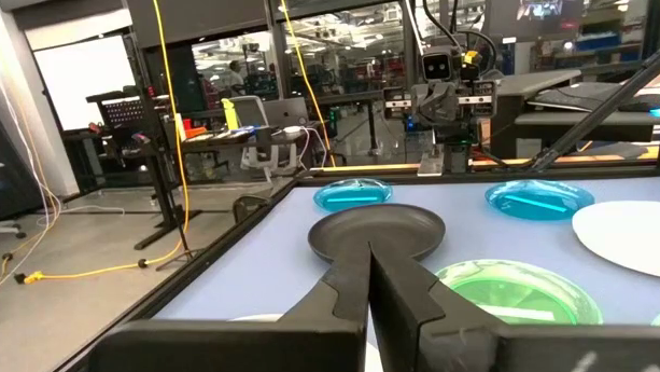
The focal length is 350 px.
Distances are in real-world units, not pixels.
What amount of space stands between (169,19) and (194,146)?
1.80 m

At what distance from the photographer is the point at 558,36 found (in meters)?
1.20

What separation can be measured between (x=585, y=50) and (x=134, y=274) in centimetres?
475.2

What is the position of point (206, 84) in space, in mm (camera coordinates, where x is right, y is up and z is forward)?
(-1369, 1118, 3860)

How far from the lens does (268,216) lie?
69.0 cm

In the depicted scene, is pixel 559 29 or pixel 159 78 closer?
pixel 559 29

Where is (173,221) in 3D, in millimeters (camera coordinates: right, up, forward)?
(-1543, -352, 3442)

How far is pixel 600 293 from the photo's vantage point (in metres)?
0.36

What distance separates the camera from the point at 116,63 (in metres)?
3.94

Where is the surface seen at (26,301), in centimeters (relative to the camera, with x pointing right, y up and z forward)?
(-211.4, -80.3, 241.1)

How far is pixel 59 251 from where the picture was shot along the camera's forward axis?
318.5 centimetres

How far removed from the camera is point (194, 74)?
12.610 feet

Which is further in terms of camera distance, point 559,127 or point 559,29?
point 559,29

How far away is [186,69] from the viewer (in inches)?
151.04

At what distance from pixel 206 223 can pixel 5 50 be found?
10.104 ft

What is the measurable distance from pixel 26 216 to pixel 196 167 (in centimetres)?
208.1

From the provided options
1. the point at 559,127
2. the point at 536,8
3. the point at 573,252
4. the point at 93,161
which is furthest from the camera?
the point at 93,161

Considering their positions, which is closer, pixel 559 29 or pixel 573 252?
pixel 573 252

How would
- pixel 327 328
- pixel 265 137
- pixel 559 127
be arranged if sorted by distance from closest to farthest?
pixel 327 328, pixel 559 127, pixel 265 137

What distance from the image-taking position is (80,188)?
15.830ft

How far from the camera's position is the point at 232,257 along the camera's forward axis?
1.783 feet

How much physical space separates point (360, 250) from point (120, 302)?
2643mm

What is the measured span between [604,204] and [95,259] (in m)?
3.45
